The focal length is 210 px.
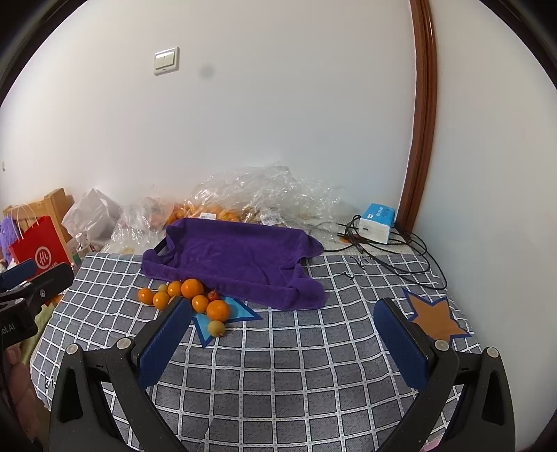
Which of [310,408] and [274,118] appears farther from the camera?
[274,118]

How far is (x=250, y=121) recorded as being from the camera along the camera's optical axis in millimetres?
543

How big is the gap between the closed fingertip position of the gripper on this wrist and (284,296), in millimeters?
230

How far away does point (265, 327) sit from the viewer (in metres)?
0.33

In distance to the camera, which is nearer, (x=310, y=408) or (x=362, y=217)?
(x=310, y=408)

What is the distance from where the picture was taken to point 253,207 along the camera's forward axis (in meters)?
0.59

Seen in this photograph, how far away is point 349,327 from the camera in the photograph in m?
0.32

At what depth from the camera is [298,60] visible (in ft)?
1.47

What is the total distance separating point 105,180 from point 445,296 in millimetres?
1139

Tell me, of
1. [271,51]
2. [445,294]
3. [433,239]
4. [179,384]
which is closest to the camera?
[179,384]

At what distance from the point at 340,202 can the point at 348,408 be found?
586 mm

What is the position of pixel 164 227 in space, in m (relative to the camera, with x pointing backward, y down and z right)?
(-0.515, -0.023, -0.318)

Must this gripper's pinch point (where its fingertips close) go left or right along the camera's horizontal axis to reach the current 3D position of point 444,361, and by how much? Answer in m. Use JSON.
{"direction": "right", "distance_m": 0.057}

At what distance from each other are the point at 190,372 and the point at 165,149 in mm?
622

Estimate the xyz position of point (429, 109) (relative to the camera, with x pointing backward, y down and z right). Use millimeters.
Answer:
(-453, -387, 445)

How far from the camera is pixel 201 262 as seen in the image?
17.45 inches

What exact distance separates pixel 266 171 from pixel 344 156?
0.785 ft

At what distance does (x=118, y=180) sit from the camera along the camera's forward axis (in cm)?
60.8

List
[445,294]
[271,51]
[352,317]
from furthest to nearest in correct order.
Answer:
[271,51], [445,294], [352,317]

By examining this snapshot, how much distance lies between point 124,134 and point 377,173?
862 mm

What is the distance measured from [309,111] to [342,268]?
433 mm

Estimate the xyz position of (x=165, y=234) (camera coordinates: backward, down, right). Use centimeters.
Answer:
(-51.0, -0.4, -31.1)

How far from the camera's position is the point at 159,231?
0.49 m

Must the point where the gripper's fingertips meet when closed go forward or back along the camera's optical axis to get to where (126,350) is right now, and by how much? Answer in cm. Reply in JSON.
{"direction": "back", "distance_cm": 7.3}

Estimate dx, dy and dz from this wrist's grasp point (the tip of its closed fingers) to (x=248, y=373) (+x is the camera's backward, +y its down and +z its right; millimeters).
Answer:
(-121, 153, -48)

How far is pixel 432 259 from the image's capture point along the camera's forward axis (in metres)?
0.53

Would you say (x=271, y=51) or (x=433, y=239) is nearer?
(x=271, y=51)
